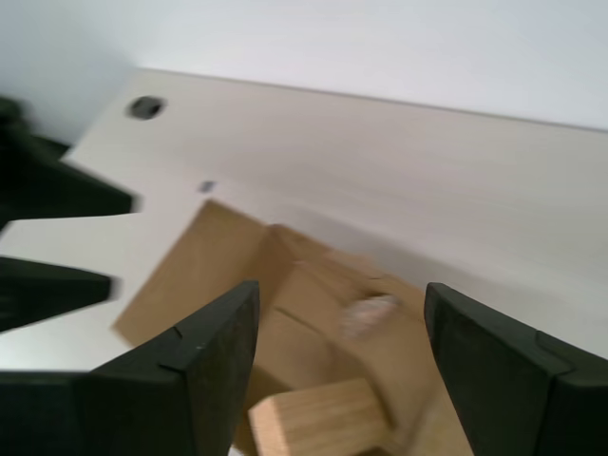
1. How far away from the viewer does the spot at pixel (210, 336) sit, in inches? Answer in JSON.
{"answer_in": 2.8}
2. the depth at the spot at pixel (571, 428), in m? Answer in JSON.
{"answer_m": 0.054}
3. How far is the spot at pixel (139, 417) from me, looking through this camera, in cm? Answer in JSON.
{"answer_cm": 4.6}
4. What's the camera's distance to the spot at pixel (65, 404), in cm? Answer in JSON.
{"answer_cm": 3.6}
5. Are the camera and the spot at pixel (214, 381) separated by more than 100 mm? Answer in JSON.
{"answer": false}
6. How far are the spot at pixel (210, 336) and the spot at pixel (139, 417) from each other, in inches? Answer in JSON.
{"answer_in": 0.9}
